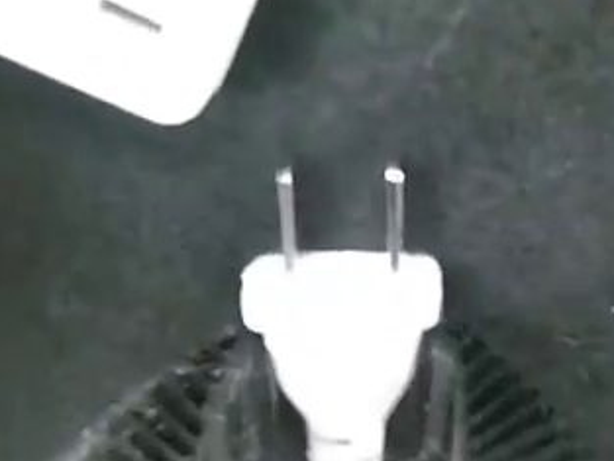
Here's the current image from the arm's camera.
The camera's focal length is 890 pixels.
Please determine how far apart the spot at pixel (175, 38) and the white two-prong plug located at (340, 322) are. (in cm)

Just about 4.0cm.

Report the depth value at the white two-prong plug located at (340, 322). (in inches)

4.4in, roughly.

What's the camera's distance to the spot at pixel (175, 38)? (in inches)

It's roughly 3.9in from the lens.

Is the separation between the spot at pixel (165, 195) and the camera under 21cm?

yes

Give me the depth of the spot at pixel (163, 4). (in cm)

Its depth is about 9.9cm.

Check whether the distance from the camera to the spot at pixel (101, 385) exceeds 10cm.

yes

